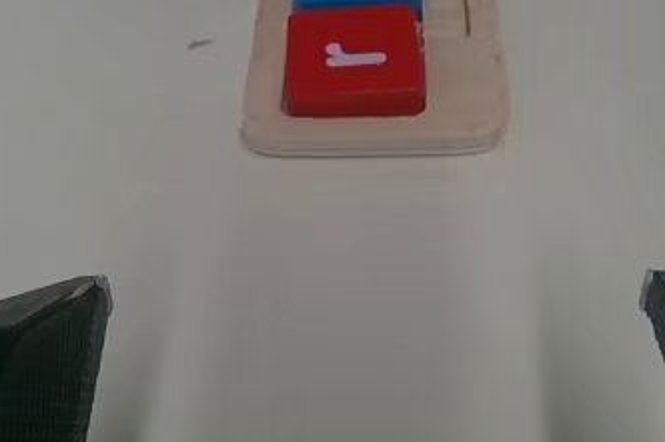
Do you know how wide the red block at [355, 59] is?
For the red block at [355, 59], the width is 29 millimetres.

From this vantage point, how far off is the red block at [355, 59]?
From the lens, the red block at [355, 59] is about 173 millimetres away.

